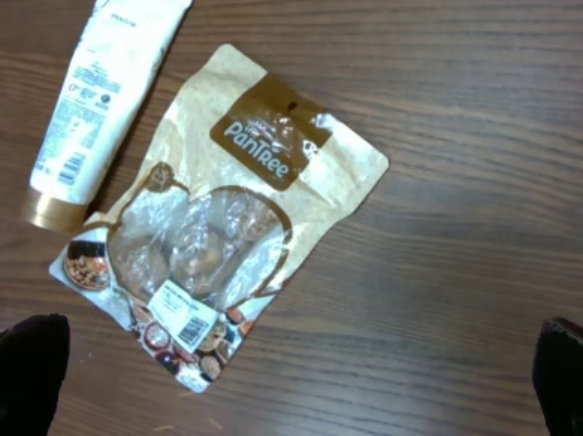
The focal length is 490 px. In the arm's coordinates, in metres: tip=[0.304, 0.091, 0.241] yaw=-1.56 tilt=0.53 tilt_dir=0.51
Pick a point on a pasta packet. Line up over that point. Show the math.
Pasta packet: pixel (257, 172)
Spot straight below the gripper: (397, 227)
Gap right in the picture ≈ -0.096 m
Gap up in the picture ≈ 0.037 m
Picture right, in the arm's axes = (cos(yaw), sin(yaw)) = (cos(-1.56), sin(-1.56)) = (0.011, -1.000)
Picture up, in the arm's axes = (-sin(yaw), cos(yaw)) = (1.000, 0.011)
Move = gap right × picture right + gap up × picture up = -0.096 × (0.011, -1.000) + 0.037 × (1.000, 0.011) = (0.036, 0.096) m
Target = tip + move = (0.304, 0.091) + (0.036, 0.096) = (0.340, 0.187) m
Length of the move = √(0.036² + 0.096²) = 0.103 m
Lined up before the move (within 0.02 m)? 0.103 ≥ 0.02, so no
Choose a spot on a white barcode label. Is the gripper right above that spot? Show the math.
White barcode label: pixel (187, 317)
Spot straight below the gripper: (397, 227)
Gap right in the picture ≈ -0.154 m
Gap up in the picture ≈ -0.072 m
Picture right, in the arm's axes = (cos(yaw), sin(yaw)) = (cos(-1.56), sin(-1.56)) = (0.011, -1.000)
Picture up, in the arm's axes = (-sin(yaw), cos(yaw)) = (1.000, 0.011)
Move = gap right × picture right + gap up × picture up = -0.154 × (0.011, -1.000) + (-0.072) × (1.000, 0.011) = (-0.074, 0.153) m
Target = tip + move = (0.304, 0.091) + (-0.074, 0.153) = (0.230, 0.244) m
Length of the move = √((-0.074)² + 0.153²) = 0.170 m
Lined up (within 0.02 m)? 0.170 ≥ 0.02, so no
